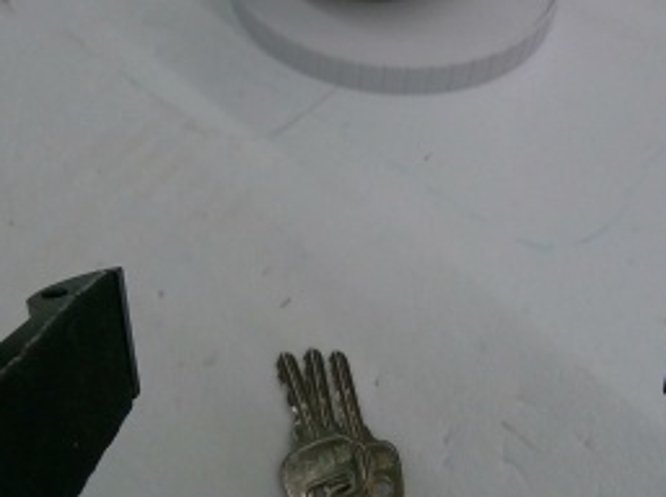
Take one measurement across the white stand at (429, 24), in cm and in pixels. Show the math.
Real size ≈ 14.4 cm
Endpoints: (244, 24), (548, 24)
Size in pixels = 548 - 244 = 304 px
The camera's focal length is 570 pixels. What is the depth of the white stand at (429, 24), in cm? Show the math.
Depth = focal length × real size / size in pixels = 570 × 14.4 / 304 = 27.0 cm
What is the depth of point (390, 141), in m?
0.241
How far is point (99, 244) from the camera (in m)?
0.211
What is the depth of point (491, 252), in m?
0.215
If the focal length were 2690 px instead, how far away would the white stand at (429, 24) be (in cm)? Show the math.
Depth = focal length × real size / size in pixels = 2690 × 14.4 / 304 = 127.4 cm
